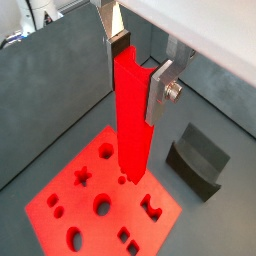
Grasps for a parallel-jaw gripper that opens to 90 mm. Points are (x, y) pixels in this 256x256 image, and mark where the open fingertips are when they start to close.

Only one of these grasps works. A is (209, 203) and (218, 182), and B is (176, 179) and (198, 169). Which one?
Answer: B

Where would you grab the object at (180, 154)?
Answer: [[183, 185], [192, 163]]

